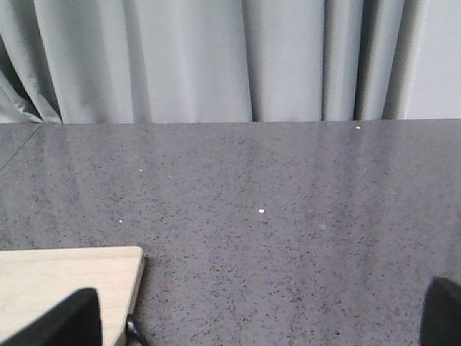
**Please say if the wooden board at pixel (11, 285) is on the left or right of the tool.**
left

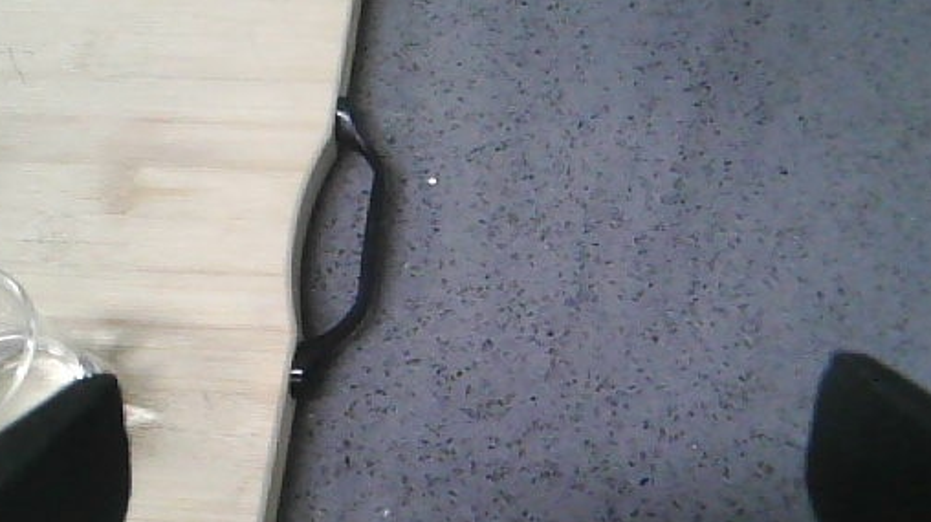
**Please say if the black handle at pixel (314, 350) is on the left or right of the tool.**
left

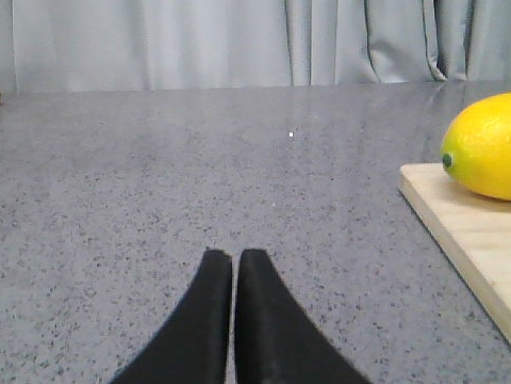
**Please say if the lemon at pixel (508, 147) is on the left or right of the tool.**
right

